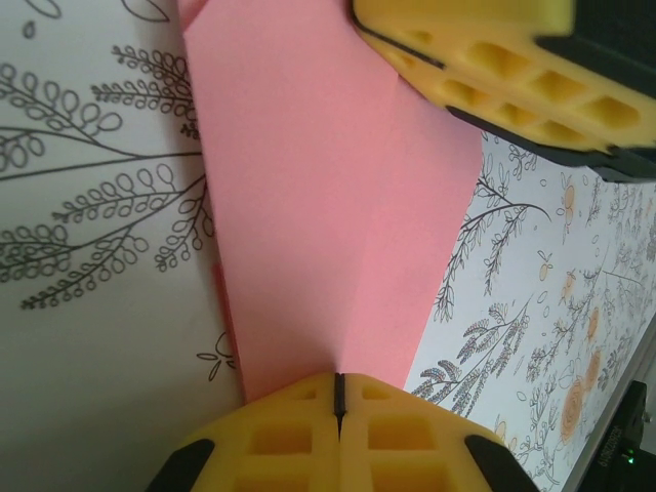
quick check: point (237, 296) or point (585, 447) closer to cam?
point (237, 296)

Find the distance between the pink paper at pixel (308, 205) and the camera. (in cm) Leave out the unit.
8.2

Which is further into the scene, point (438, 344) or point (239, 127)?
point (438, 344)

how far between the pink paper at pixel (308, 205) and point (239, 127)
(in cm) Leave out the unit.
2.1

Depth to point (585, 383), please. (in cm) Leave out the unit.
25.9

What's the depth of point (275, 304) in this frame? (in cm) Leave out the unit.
8.0

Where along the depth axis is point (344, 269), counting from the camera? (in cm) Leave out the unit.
9.2

